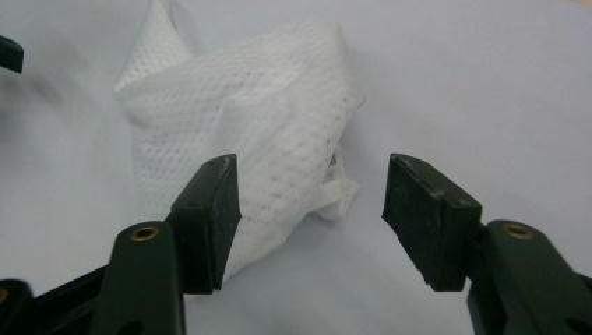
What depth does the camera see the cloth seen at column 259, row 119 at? Maybe 151 mm.
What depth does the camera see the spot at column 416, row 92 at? Maybe 210 mm.
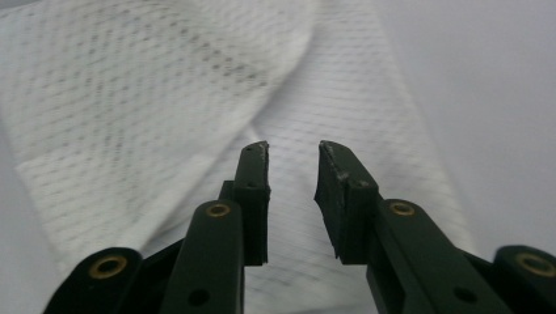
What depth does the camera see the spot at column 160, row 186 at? Maybe 160 mm.
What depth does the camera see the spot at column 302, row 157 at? Maybe 149 mm.
